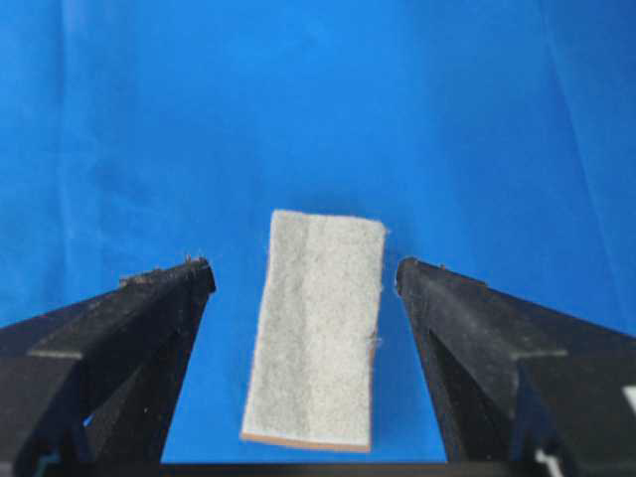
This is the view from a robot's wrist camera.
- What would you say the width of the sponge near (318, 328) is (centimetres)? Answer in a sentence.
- Side to side, the width of the sponge near (318, 328) is about 5.3 centimetres.
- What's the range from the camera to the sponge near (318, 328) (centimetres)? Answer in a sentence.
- The distance between the lens and the sponge near (318, 328) is 29.8 centimetres.
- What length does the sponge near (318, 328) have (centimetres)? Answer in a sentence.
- In real life, the sponge near (318, 328) is about 11.1 centimetres long.
